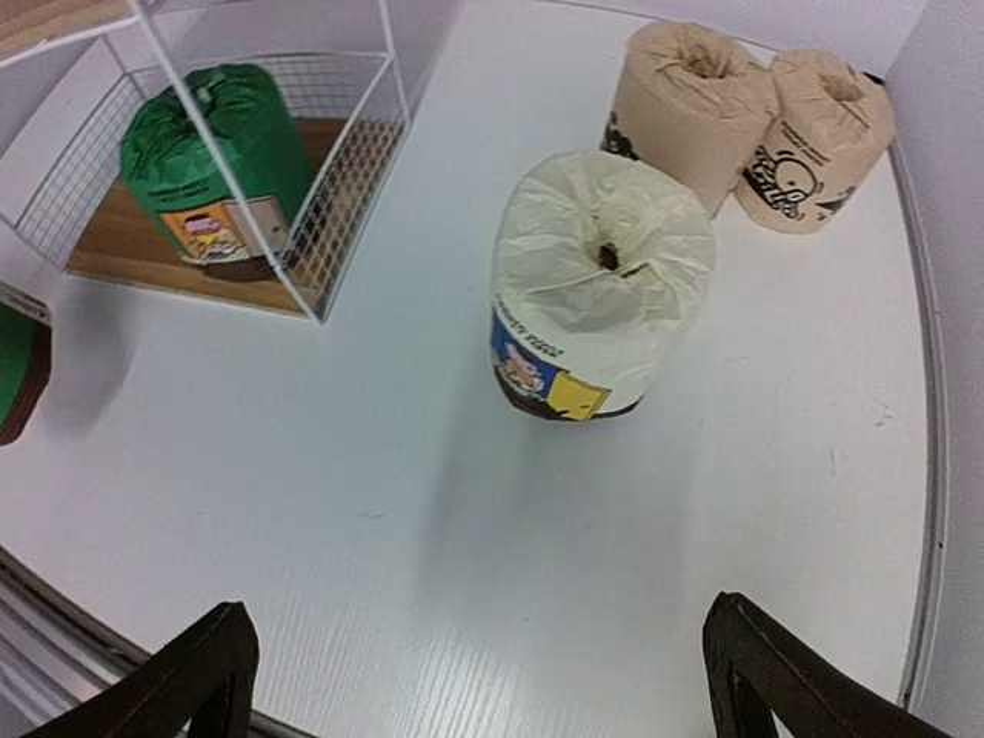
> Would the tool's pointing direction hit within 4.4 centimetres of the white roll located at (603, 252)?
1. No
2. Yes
1
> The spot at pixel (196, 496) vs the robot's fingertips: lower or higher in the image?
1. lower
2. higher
2
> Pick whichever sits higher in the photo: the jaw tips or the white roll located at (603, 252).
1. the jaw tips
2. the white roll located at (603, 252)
2
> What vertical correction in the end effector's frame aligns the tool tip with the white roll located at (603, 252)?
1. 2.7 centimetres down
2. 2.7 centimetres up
2
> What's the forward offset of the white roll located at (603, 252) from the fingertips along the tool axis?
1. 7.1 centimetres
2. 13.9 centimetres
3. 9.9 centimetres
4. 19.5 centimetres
4
